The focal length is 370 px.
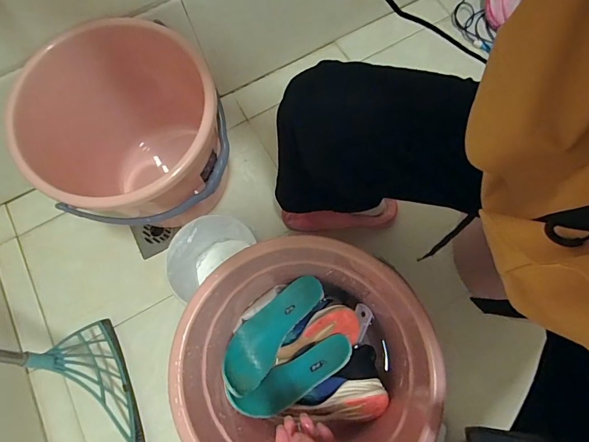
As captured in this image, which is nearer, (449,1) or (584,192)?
(584,192)

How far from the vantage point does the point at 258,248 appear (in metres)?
0.504

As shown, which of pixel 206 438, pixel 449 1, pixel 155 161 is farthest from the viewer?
pixel 449 1

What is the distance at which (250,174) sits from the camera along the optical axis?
0.861m

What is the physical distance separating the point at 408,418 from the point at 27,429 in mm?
682

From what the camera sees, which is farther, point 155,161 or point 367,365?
point 155,161

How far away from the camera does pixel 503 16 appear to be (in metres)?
0.872

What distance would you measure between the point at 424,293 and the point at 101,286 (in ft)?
2.254

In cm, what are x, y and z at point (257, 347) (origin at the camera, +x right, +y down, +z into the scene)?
(-6.3, 21.3, 62.7)

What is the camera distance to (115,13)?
0.611m

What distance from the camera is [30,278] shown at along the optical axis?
2.600 ft

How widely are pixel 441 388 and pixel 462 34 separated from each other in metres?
0.831

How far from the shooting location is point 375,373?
0.609m

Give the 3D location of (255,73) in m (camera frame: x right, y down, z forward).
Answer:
(-0.093, -0.351, 0.890)

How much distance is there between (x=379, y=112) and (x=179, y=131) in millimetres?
538

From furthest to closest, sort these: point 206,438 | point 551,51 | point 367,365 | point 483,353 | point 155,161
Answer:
point 155,161
point 483,353
point 367,365
point 206,438
point 551,51

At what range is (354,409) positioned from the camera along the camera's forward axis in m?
0.562

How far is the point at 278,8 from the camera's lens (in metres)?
0.761

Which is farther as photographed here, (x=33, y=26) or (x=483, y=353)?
(x=483, y=353)

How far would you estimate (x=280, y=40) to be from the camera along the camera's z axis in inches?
33.05

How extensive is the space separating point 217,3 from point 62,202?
44.3cm

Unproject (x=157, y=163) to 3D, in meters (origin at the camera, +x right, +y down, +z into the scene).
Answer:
(-0.313, -0.132, 0.852)

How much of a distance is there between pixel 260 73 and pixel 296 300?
22.14 inches
